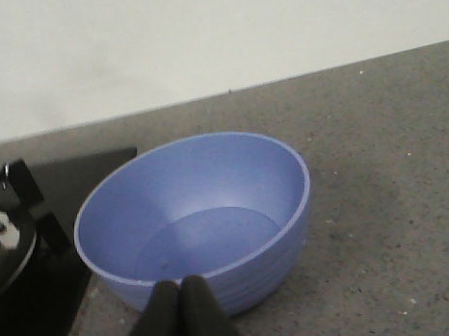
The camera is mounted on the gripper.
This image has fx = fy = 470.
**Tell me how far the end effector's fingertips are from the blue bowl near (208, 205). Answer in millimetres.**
approximately 248 mm

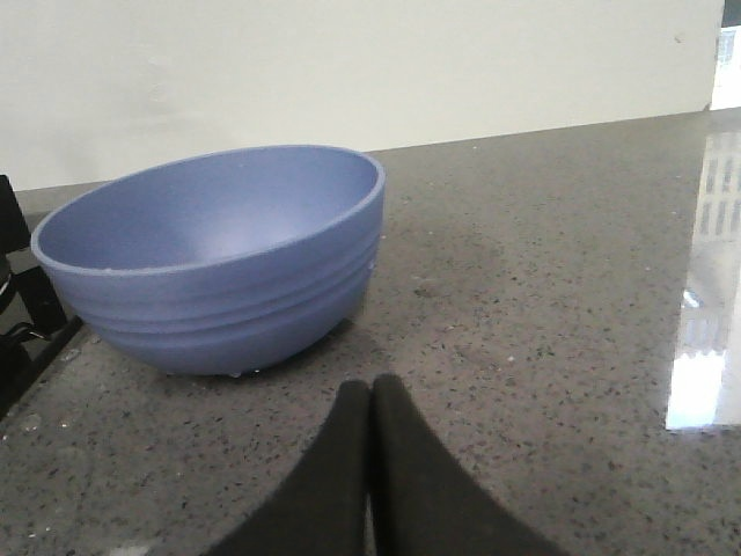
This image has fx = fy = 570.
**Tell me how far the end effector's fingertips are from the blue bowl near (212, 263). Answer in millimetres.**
approximately 96 mm

